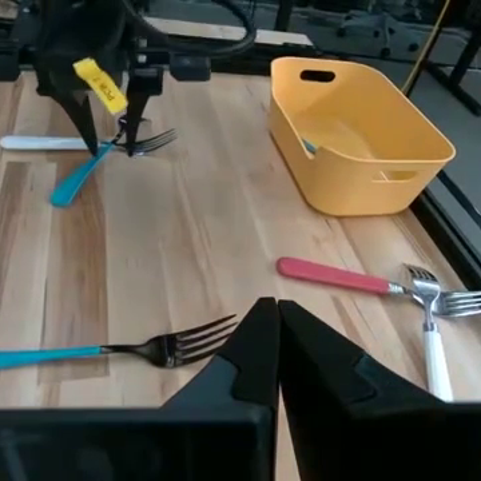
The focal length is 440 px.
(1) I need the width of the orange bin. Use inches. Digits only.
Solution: 8.6
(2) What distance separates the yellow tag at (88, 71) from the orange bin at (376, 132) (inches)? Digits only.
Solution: 14.0
